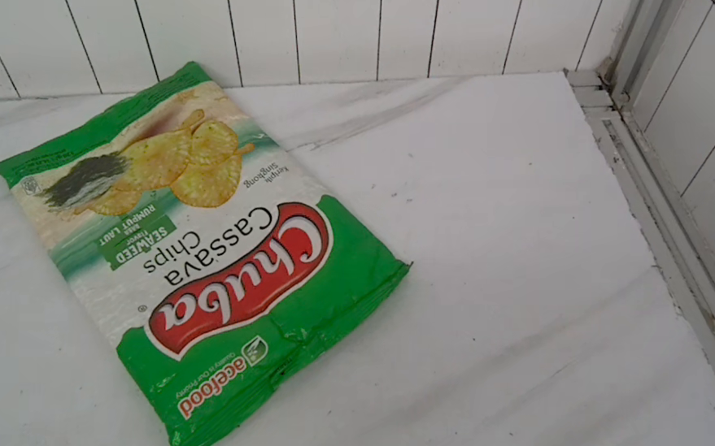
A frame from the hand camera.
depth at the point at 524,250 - 40 centimetres
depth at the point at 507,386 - 34 centimetres
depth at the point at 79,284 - 37 centimetres
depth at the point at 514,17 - 51 centimetres
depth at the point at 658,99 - 50 centimetres
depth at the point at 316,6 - 48 centimetres
